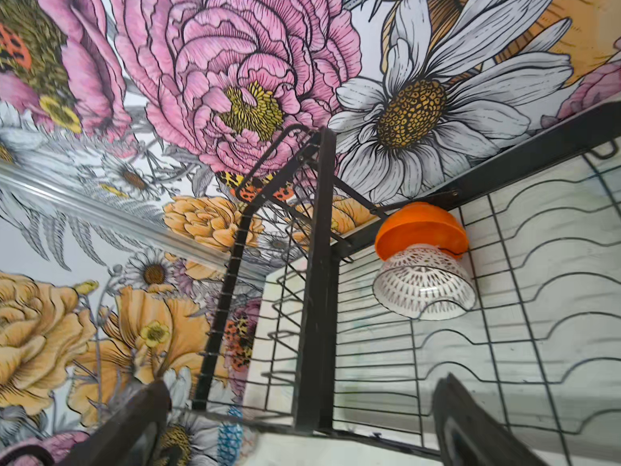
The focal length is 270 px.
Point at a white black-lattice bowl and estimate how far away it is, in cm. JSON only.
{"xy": [422, 285], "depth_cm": 37.1}
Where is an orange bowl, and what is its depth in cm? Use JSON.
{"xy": [422, 222], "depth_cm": 34.2}
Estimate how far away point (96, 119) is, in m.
0.455
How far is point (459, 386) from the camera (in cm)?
8.5
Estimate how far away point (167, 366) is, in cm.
66.8
